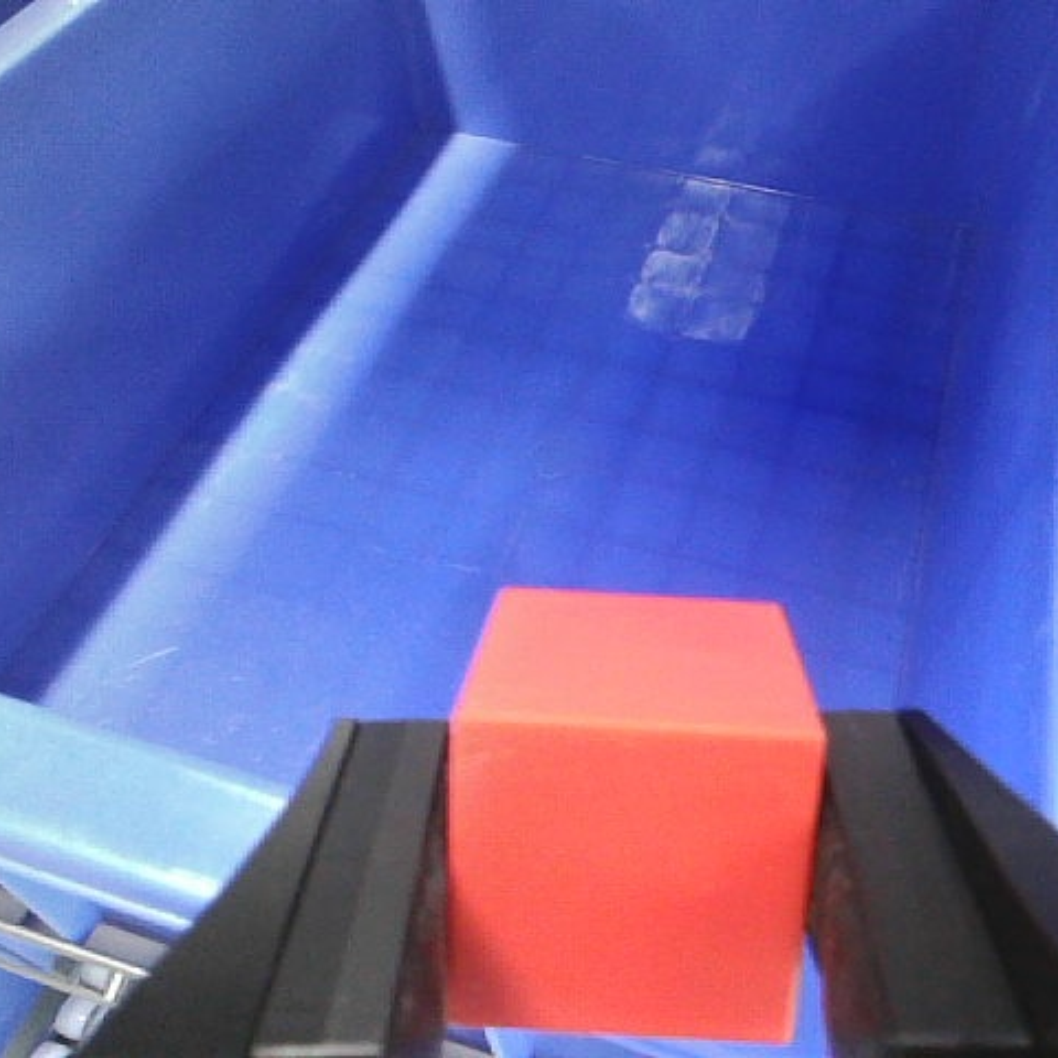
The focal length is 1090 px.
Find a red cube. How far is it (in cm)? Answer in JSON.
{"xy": [635, 750], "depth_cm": 9.8}
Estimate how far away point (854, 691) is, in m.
0.395
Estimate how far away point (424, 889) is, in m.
0.090
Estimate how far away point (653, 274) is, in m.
0.544
